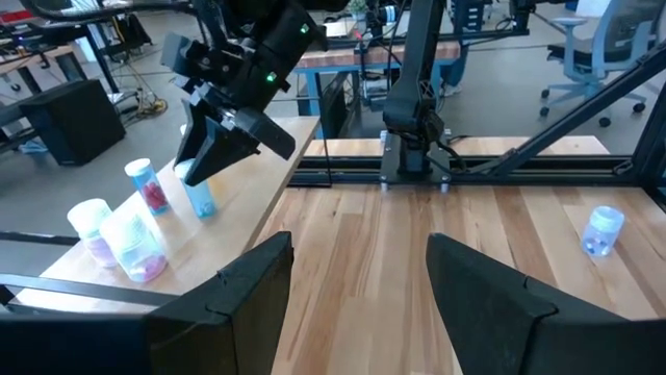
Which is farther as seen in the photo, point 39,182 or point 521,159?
point 39,182

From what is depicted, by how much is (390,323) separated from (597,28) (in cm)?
279.2

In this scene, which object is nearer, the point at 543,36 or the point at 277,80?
the point at 277,80

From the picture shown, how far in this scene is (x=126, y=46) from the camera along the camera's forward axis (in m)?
4.57

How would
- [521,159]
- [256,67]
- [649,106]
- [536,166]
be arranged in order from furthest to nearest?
[649,106] → [536,166] → [521,159] → [256,67]

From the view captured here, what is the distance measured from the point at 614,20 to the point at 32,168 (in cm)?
465.7

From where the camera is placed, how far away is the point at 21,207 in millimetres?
2415

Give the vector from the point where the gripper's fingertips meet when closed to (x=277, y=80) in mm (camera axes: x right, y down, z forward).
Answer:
(-67, -126, 218)

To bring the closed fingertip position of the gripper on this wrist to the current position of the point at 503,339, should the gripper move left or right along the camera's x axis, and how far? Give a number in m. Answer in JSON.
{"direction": "right", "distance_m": 0.024}

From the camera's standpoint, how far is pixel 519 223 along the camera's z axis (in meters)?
0.51

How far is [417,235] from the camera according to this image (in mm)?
515

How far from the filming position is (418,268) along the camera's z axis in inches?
18.22

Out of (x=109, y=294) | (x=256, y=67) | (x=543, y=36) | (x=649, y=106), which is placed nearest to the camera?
(x=109, y=294)

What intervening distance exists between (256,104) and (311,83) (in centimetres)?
136.2

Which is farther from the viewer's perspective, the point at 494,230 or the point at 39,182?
the point at 39,182

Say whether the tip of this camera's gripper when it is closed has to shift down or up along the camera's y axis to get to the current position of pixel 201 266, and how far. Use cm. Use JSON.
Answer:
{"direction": "down", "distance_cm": 5.1}

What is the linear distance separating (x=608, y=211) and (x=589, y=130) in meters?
2.51

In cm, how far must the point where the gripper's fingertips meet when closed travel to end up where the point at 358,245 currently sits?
41.0

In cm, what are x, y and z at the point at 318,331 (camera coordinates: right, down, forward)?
(-2.0, 16.9, 40.3)

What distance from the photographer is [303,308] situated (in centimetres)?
43.3

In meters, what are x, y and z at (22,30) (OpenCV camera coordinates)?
(-2.899, -1.478, 3.102)

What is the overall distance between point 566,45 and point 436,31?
2.63 metres

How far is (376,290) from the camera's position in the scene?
44.2 cm

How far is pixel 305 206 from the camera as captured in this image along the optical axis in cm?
61.1

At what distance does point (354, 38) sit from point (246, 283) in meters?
1.71

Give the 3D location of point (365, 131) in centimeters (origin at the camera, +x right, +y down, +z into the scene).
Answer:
(20.7, -39.8, 229.7)

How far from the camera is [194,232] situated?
352 millimetres
